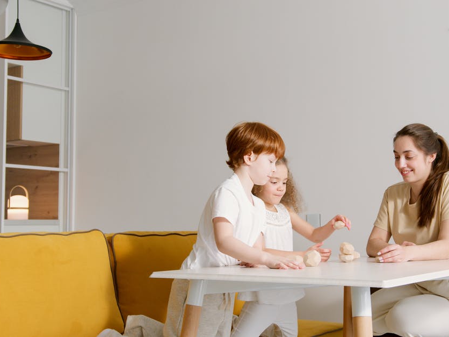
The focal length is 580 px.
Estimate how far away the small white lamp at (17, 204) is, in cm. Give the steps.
Opposite edges: (18, 185), (18, 220)
True span ≈ 27.5 cm
Apparent span = 220 − 185 = 35 px
Distance from the camera = focal length × true span / apparent span = 580 × 27.5 / 35 = 455.7 cm
